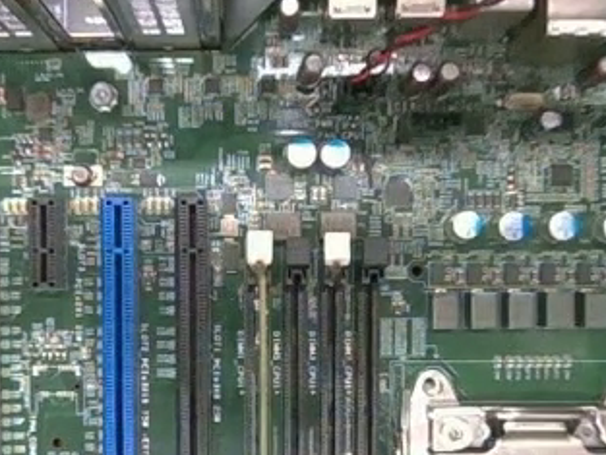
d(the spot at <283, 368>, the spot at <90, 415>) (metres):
0.057
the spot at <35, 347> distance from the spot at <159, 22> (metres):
0.096
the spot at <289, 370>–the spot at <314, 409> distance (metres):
0.013
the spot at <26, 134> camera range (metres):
0.213
